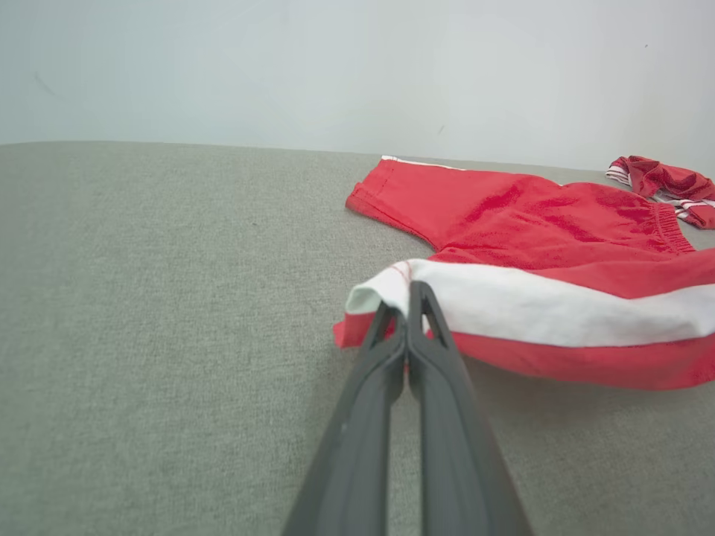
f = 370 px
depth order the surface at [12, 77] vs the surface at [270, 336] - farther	The surface at [12, 77]
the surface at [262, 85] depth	0.542 m
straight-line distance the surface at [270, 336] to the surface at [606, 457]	0.187 m
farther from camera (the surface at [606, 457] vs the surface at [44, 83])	The surface at [44, 83]
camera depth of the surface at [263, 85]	0.542 m
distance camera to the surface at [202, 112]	0.545 m
